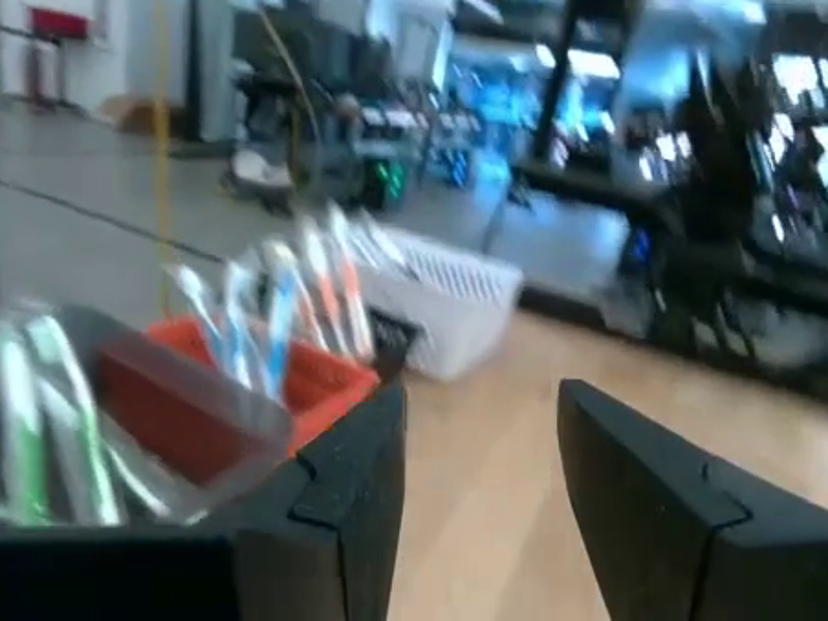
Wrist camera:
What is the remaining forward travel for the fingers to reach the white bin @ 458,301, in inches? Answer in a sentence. The approach depth from the fingertips to the white bin @ 458,301 is about 14.7 in.
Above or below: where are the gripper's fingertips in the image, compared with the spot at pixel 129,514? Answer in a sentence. The gripper's fingertips appear above the spot at pixel 129,514 in the image.
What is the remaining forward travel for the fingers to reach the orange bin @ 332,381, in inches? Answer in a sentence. The approach depth from the fingertips to the orange bin @ 332,381 is about 10.7 in.
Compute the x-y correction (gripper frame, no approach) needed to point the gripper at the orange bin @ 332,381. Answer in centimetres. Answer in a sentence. Aligning the claw with the orange bin @ 332,381 in the tool frame takes 7.5 cm left and 14.1 cm down.
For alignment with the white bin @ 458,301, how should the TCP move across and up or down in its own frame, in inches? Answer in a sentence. In the gripper frame, pointing the fingers straight at the white bin @ 458,301 calls for a shift of 0.7 in right and 4.7 in down.
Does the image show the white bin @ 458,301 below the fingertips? No.
